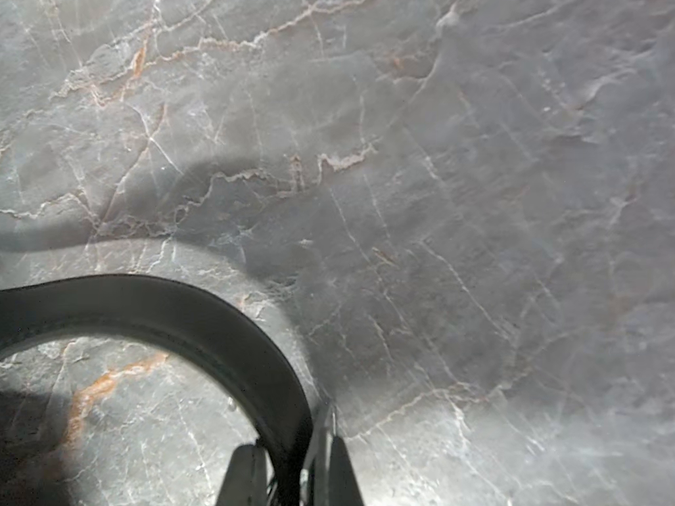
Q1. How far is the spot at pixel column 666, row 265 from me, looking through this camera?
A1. 12 cm

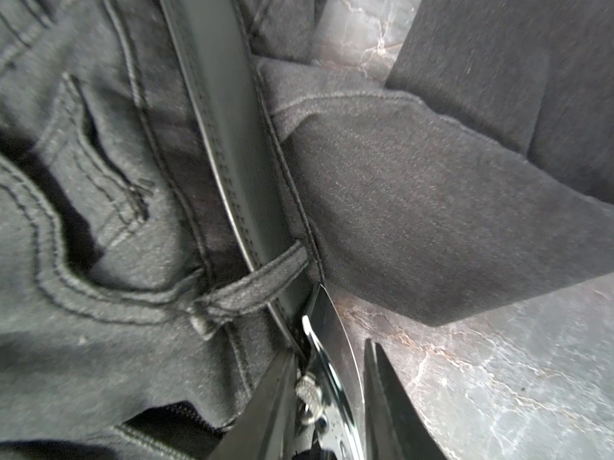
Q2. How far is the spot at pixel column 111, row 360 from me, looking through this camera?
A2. 9 cm

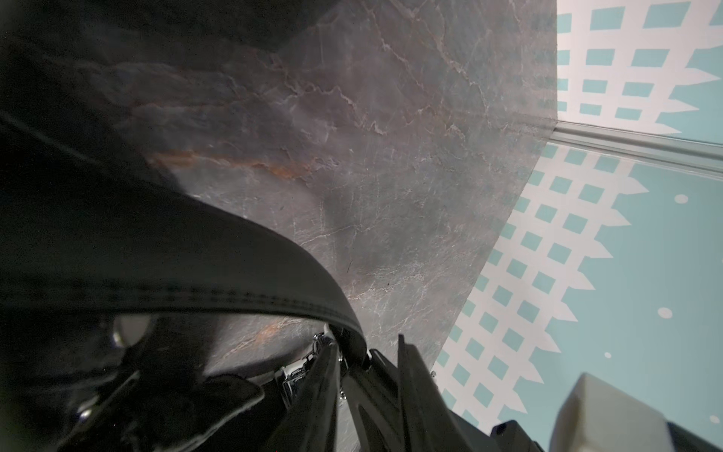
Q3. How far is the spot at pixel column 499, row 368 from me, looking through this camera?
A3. 49 cm

